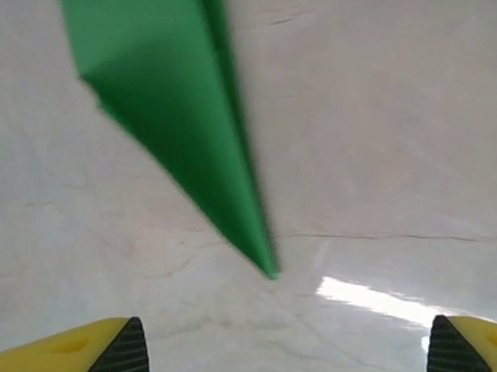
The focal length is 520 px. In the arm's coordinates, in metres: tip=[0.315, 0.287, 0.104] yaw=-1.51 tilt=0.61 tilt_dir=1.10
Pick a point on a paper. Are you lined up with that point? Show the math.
Paper: pixel (146, 53)
Where the gripper would land, going straight down: (432, 212)
Error right in the image ~ -0.125 m
Error up in the image ~ 0.055 m
Image right, in the arm's axes = (cos(yaw), sin(yaw)) = (cos(-1.51), sin(-1.51)) = (0.061, -0.998)
Image up, in the arm's axes = (-sin(yaw), cos(yaw)) = (0.998, 0.061)
Move = error right * image right + error up * image up = -0.125 * (0.061, -0.998) + 0.055 * (0.998, 0.061) = (0.047, 0.128) m
Target = tip + move = (0.315, 0.287) + (0.047, 0.128) = (0.362, 0.415) m
Distance to move = sqrt(0.047**2 + 0.128**2) = 0.136 m
Lined up (within 0.02 m)? 0.136 >= 0.02, so no
